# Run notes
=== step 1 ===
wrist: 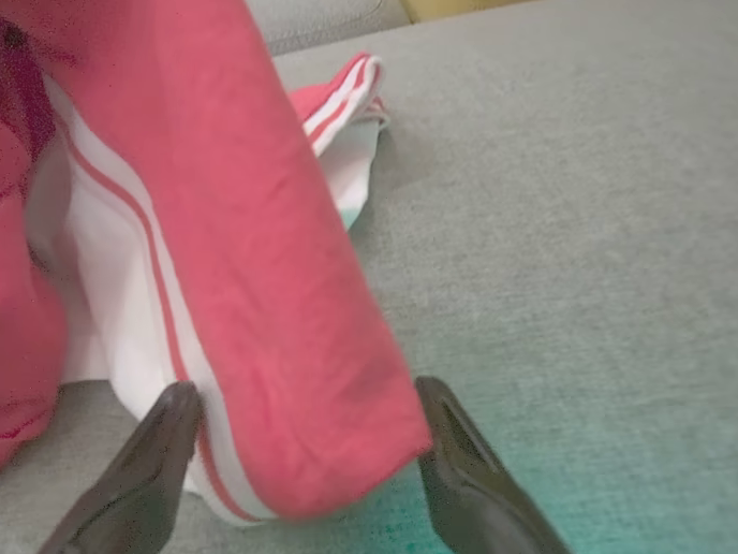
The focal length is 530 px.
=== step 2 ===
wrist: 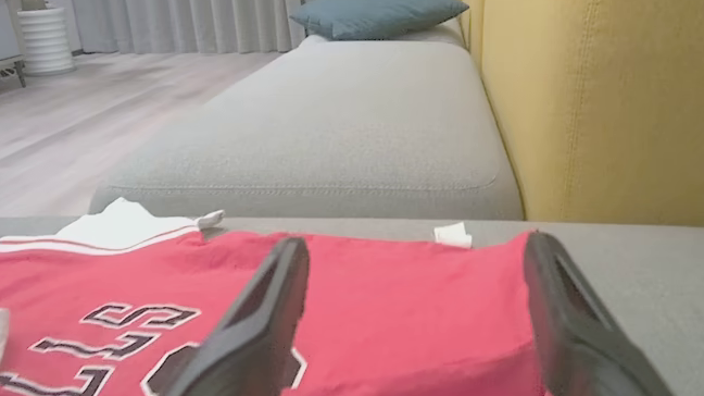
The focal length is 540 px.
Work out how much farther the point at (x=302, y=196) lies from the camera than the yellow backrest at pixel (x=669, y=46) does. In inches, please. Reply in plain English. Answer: Roughly 7.1 inches farther from the camera.
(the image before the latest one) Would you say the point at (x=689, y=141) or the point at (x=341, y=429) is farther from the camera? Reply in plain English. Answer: It's the point at (x=689, y=141).
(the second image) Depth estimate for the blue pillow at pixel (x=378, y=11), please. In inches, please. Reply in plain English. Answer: Somewhere near 66.0 inches.
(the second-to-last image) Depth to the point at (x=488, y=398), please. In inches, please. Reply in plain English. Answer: Maybe 4.7 inches.
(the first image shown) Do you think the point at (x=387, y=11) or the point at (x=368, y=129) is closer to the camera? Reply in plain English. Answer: The point at (x=368, y=129) sits closer.
